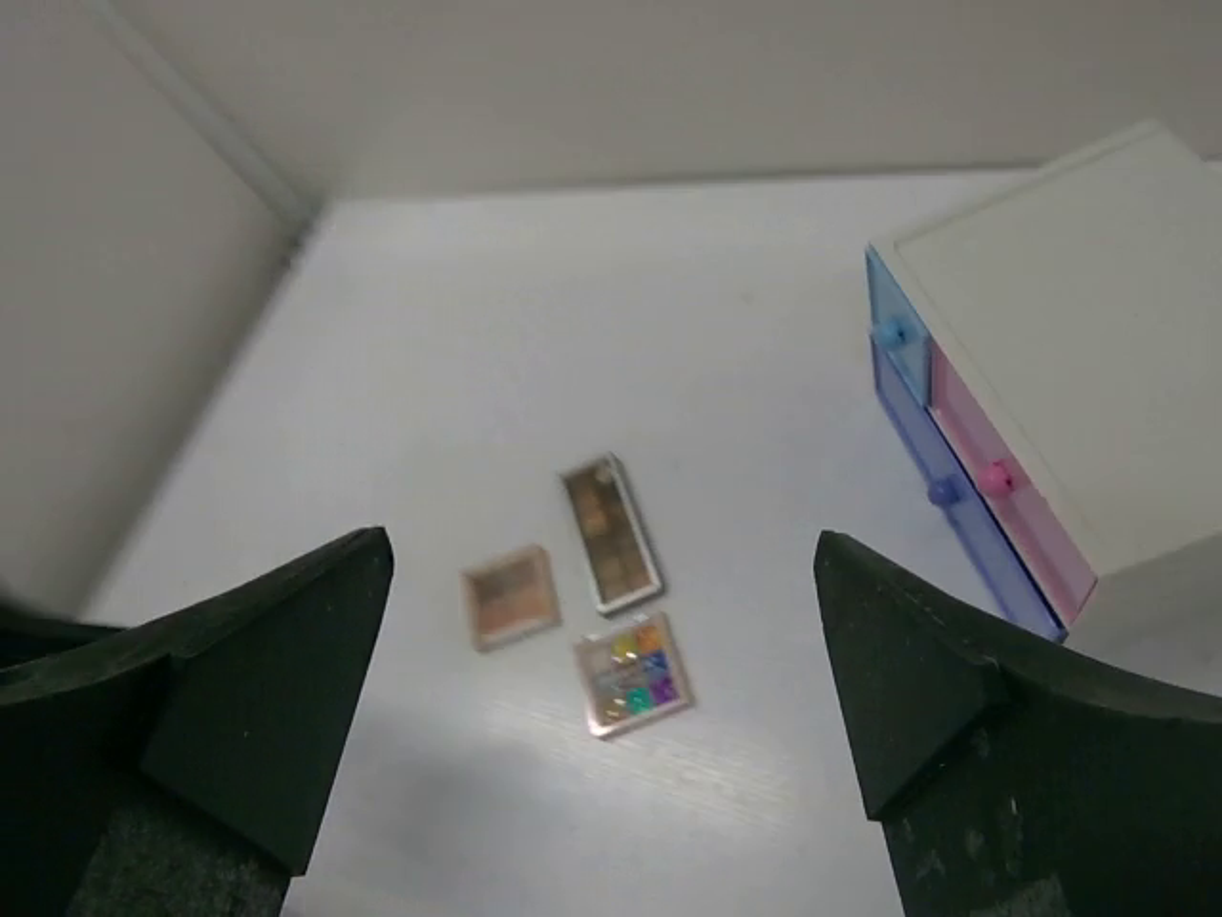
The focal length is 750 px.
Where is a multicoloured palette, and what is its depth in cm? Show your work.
Pixel: (631, 667)
Opposite edges: (587, 688), (678, 658)
Size in the image = √((678 - 587)² + (688 - 658)²) = 96 px
Actual size ≈ 6.8 cm
Distance from the camera = focal length · actual size / size in the image = 750 · 6.8 / 96 = 53.1 cm
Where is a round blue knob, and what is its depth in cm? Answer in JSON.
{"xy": [944, 495], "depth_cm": 48.1}
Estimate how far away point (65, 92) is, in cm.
72.5
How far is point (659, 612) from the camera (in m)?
0.539
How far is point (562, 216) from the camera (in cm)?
78.8
